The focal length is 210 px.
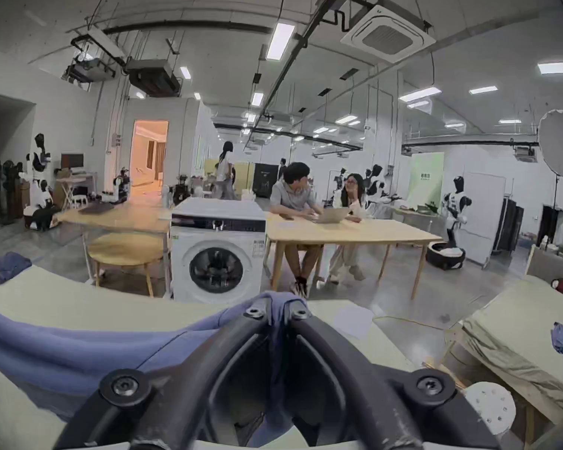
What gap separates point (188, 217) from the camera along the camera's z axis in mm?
1148

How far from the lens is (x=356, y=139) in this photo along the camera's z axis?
7.689m

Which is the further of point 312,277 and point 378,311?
point 312,277

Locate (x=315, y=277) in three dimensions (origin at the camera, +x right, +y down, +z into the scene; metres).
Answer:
(0.389, 0.594, 2.338)

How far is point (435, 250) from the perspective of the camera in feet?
9.732

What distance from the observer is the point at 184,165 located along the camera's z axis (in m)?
5.447

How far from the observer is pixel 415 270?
2811mm

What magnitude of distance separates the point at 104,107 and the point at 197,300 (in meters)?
6.018

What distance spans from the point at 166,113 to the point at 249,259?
5.791 meters

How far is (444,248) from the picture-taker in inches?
116.12

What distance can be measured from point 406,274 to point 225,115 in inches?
317.83

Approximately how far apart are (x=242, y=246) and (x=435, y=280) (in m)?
2.771

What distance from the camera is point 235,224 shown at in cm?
121.9

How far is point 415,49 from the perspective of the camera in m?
1.894

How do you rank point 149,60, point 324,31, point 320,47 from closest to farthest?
1. point 149,60
2. point 324,31
3. point 320,47

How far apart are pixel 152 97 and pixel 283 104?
528.1 cm

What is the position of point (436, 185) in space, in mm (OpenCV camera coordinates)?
(3288, -762, 3644)

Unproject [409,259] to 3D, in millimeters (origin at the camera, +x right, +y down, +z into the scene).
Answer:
(2224, 628, 3262)

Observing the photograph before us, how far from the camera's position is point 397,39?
5.953 ft

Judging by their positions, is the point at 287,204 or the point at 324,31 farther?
the point at 324,31

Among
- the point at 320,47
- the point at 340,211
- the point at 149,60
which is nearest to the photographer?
the point at 340,211

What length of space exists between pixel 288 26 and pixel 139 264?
350.5 centimetres

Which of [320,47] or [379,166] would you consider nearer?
[379,166]
